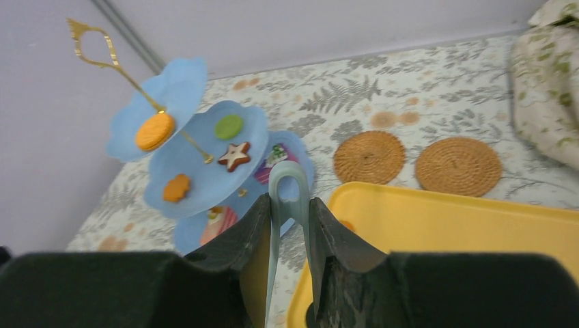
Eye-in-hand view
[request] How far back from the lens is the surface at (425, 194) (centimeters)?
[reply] ~37.1 centimeters.
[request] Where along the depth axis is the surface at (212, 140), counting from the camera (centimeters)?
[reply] ~44.4 centimeters.
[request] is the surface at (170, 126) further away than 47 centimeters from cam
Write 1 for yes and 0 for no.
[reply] 0
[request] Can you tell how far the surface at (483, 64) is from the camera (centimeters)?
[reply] ~47.2 centimeters.
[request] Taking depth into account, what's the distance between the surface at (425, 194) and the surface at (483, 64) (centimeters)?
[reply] ~26.4 centimeters.
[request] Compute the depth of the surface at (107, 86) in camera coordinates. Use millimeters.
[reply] ~725 millimeters.
